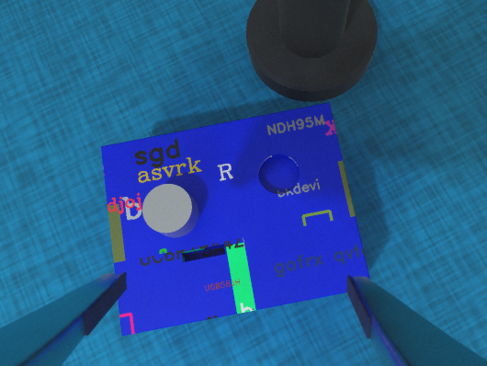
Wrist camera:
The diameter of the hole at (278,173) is 2.2 cm.
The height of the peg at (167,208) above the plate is 1.8 cm.
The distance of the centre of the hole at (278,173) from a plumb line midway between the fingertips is 6.3 cm.
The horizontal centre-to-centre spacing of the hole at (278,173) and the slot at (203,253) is 5.9 cm.
